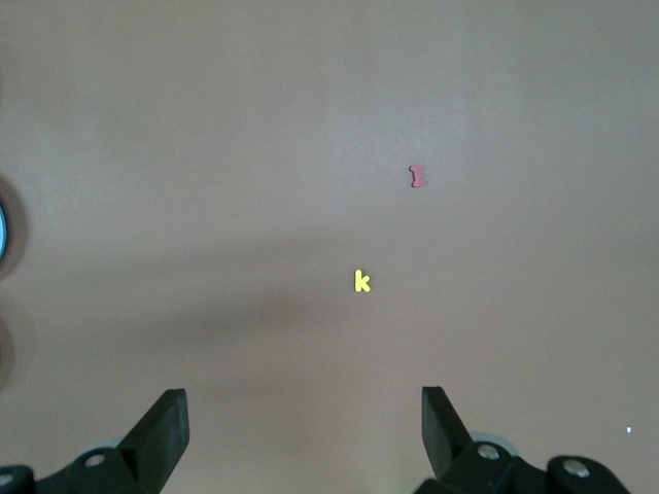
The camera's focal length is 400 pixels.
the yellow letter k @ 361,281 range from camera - 603 millimetres
